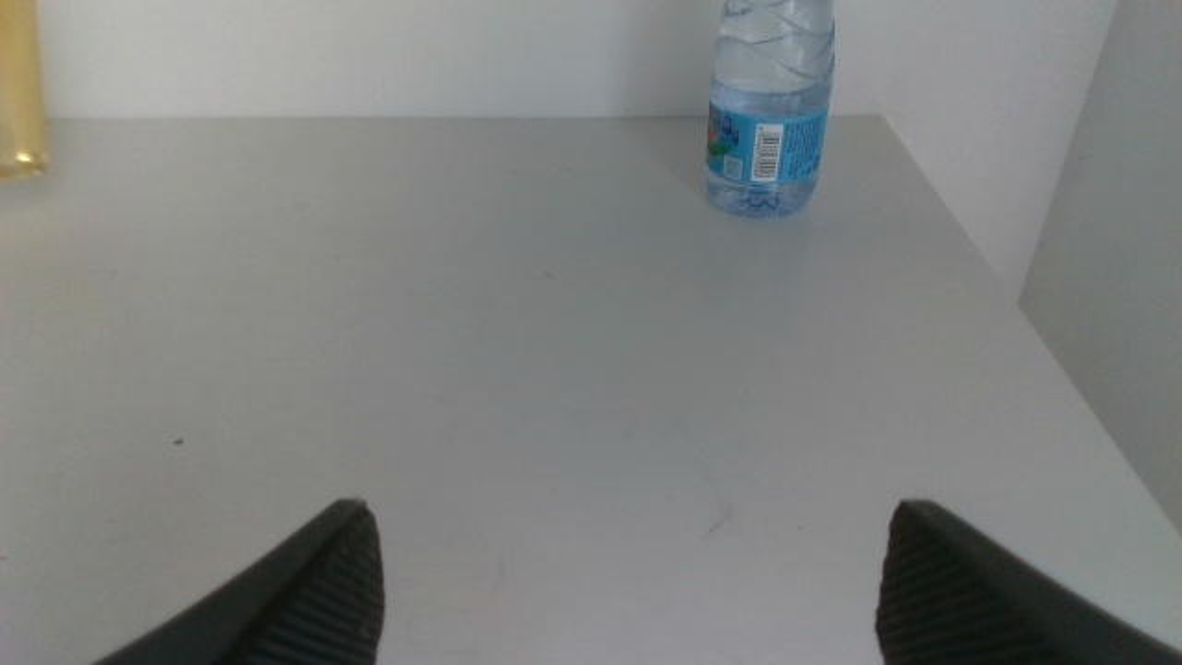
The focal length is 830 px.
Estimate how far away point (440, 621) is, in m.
0.271
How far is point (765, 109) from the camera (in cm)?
44.1
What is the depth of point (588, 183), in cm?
53.5
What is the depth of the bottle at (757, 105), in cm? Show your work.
Real size ≈ 6.1 cm
Edges: (712, 102), (826, 111)
Size in pixels = sqrt((826 - 712)^2 + (111 - 102)^2) = 114 px
Distance = focal length * real size / size in pixels = 830 * 6.1 / 114 = 44.4 cm
